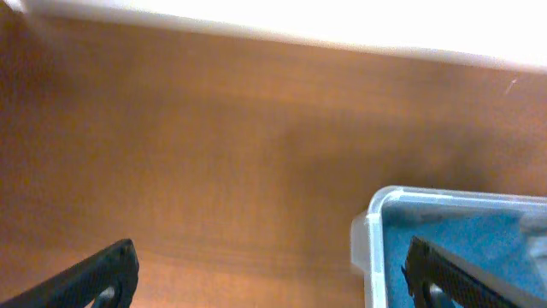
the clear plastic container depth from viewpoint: 311 mm
